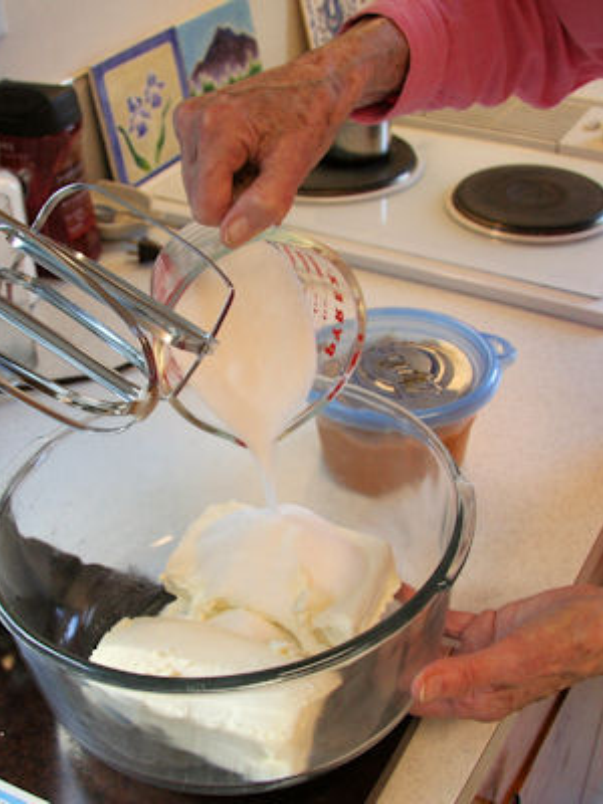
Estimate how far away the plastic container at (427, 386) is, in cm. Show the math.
Endpoints: (450, 315), (367, 496)
Real size ≈ 17.8 cm
Apparent size = √((450 − 367)² + (496 − 315)²) = 199 px
Focal length ≈ 1000 px
Distance = focal length × real size / apparent size = 1000 × 17.8 / 199 = 89.4 cm
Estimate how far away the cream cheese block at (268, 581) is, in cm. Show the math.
Endpoints: (177, 544), (390, 604)
Real size ≈ 16.4 cm
Apparent size = √((390 − 177)² + (604 − 544)²) = 221 px
Distance = focal length × real size / apparent size = 1000 × 16.4 / 221 = 74.2 cm
